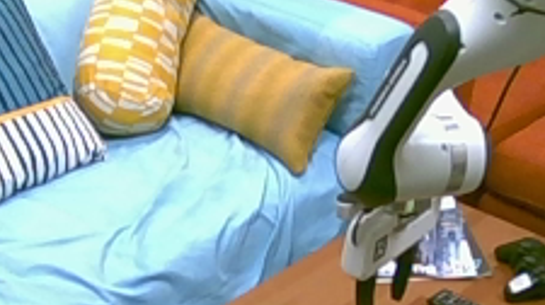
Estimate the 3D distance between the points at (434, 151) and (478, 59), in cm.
15.5
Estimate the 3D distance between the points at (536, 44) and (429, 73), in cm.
10.2
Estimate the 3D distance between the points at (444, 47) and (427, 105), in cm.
6.9
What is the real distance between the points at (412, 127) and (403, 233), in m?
0.274
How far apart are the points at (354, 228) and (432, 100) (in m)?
0.240
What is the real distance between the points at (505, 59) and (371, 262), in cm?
35.2
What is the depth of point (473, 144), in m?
1.079
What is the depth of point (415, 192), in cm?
107.5
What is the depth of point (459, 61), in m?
0.929
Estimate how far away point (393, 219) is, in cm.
121.3
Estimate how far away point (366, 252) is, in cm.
118.9
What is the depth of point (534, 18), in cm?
88.2
